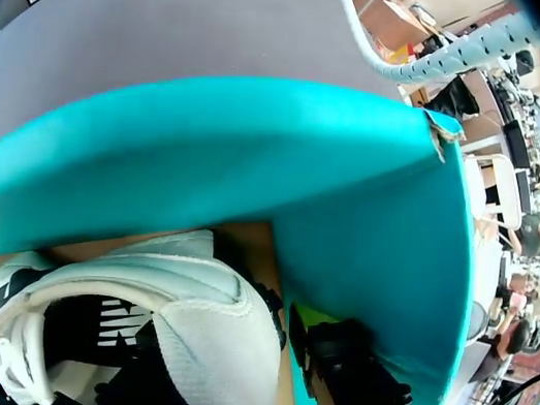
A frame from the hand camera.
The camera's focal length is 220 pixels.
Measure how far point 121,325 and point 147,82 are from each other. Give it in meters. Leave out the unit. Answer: 0.192
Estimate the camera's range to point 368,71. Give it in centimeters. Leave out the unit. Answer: 23.6
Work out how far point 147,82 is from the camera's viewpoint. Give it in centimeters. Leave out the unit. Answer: 15.2
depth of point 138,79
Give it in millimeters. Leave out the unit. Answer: 150
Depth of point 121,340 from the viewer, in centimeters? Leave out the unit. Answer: 8.2
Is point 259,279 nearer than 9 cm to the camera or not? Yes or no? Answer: No.
